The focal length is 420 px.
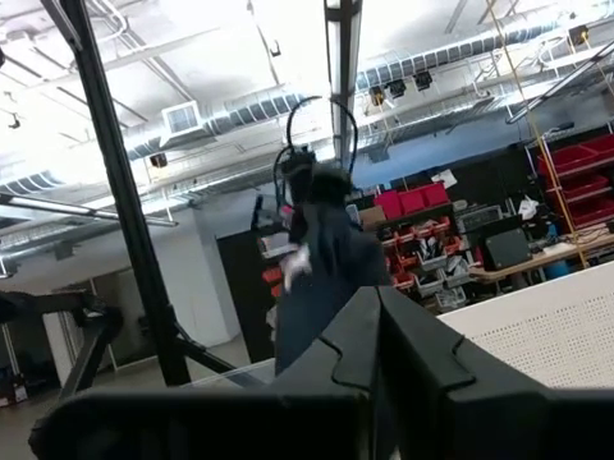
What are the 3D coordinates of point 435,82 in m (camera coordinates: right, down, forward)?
(1.469, -1.681, 4.614)

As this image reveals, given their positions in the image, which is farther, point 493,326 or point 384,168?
point 384,168

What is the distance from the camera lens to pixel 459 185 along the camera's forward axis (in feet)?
15.622

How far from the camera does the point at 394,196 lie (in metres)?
2.425

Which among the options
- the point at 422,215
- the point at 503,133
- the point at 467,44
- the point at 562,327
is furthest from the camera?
the point at 503,133

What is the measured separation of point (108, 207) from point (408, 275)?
399.6cm

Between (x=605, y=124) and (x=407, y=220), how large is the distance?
4.057 m

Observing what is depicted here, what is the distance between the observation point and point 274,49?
3.483 meters

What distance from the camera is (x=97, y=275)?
5.066 m

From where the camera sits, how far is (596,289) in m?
0.357

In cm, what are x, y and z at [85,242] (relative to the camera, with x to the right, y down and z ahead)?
(-266.1, 14.7, 514.0)

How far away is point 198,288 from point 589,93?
5.334 meters

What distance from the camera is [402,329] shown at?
7.7cm

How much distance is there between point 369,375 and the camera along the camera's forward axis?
62 mm

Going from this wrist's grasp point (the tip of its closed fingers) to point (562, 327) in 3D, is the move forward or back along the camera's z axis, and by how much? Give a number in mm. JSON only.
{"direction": "forward", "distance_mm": 249}

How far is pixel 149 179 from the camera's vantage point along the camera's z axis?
489.5 cm

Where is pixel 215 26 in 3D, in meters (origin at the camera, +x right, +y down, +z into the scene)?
(-0.677, -1.526, 3.138)

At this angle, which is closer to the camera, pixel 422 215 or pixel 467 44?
pixel 422 215

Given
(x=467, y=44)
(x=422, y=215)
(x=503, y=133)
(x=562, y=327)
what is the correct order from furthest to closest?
(x=503, y=133) → (x=467, y=44) → (x=422, y=215) → (x=562, y=327)

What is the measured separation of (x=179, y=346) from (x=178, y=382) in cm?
6.5

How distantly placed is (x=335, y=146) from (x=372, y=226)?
2.700 metres

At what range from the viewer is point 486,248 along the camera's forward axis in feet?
7.431

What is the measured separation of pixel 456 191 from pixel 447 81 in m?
1.260

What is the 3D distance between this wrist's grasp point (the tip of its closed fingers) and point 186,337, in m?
0.744

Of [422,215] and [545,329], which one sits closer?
[545,329]

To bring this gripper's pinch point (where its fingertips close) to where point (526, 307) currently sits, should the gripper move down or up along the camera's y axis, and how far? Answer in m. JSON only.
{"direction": "down", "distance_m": 0.051}

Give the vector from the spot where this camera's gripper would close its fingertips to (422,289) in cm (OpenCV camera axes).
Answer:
(64.8, 32.1, 221.7)
